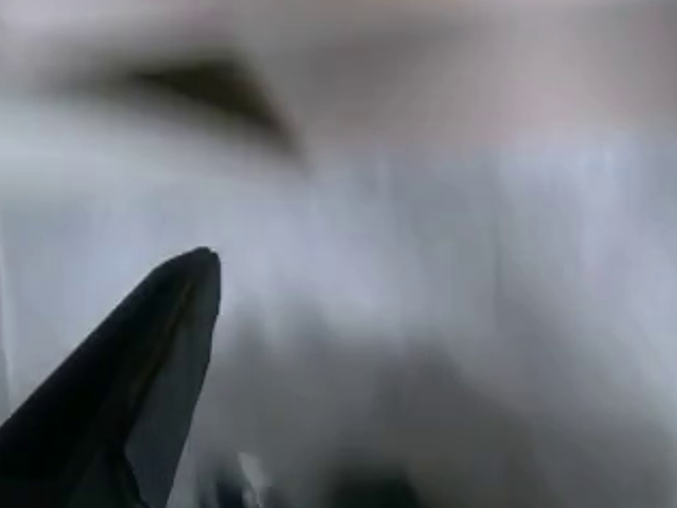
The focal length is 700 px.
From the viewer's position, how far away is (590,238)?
62.0 cm

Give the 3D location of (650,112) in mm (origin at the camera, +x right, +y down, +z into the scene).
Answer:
(247, -113, 528)

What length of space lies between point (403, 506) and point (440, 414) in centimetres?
10.0

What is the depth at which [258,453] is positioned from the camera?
2.409ft

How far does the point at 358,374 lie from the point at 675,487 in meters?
0.316

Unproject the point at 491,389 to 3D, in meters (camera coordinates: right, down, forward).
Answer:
(0.146, 0.129, 0.645)

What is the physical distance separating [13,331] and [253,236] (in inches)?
12.35

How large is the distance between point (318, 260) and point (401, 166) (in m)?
0.126

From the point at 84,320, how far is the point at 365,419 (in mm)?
335

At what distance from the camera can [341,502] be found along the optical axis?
0.697 meters

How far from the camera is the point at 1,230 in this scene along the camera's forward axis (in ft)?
2.716

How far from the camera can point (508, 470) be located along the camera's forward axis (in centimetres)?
63.7

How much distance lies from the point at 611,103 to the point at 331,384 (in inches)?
14.84

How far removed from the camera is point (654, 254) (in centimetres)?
59.8

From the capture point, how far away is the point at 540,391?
0.628 m

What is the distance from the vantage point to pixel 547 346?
0.628m

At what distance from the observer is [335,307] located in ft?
2.311

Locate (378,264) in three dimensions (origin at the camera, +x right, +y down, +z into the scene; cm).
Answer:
(4.1, 1.1, 69.0)
